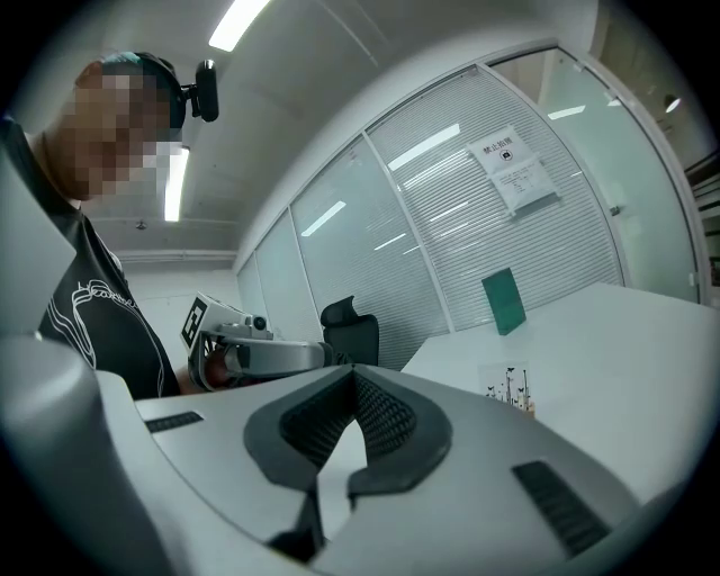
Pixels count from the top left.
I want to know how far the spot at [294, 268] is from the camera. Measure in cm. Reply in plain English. The distance from the camera to the spot at [294, 268] is 177.3 cm.
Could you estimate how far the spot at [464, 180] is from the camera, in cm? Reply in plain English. The spot at [464, 180] sits 79.8 cm from the camera.
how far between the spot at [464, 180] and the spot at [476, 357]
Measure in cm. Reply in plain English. In the real scene, the spot at [464, 180] and the spot at [476, 357] are separated by 92.9 cm, point to point.
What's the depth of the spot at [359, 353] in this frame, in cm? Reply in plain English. The estimated depth of the spot at [359, 353] from the camera is 99.5 cm.
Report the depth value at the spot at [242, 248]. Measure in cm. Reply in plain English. Seen from the camera, the spot at [242, 248] lies at a depth of 272.5 cm.
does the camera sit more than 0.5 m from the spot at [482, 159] Yes
